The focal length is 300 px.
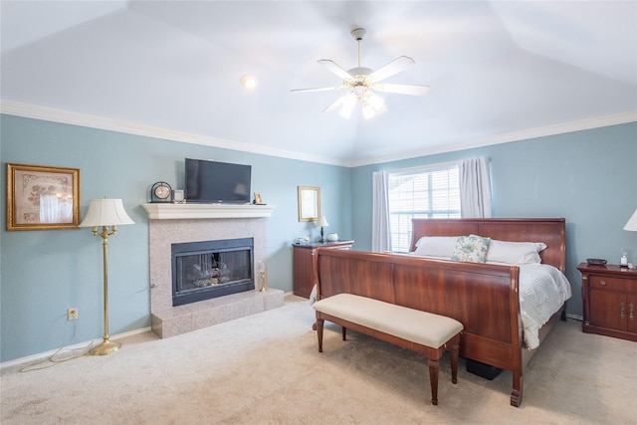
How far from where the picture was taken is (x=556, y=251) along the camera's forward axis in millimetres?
3875

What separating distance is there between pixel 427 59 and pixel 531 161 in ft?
7.52

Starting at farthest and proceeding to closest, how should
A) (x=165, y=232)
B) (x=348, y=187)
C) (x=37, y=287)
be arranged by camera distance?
(x=348, y=187) > (x=165, y=232) > (x=37, y=287)

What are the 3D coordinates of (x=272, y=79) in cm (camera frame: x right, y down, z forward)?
(-55, -158, 359)

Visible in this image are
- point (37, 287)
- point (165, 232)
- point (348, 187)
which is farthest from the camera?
point (348, 187)

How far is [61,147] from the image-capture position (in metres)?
3.16

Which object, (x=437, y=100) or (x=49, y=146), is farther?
(x=437, y=100)

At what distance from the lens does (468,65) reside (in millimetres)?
3320

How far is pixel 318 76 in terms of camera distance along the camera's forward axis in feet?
11.7

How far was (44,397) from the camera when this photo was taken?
235 centimetres

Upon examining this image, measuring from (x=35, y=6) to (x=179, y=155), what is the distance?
202 cm

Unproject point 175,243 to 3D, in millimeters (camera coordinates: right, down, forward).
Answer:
(-1870, 404, 3959)

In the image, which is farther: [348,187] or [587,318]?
[348,187]

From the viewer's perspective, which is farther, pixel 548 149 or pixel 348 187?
pixel 348 187

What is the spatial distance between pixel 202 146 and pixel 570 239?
5.10m

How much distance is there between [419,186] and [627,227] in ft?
9.14

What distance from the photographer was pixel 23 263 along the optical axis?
294cm

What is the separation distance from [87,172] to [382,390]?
3.65 metres

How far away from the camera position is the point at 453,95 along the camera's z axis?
3889mm

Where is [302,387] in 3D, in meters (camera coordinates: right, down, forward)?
(-0.13, 1.40, 2.42)

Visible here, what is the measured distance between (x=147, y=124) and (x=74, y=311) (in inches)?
88.0

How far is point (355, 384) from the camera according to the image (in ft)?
8.04

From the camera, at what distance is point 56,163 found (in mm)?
3119
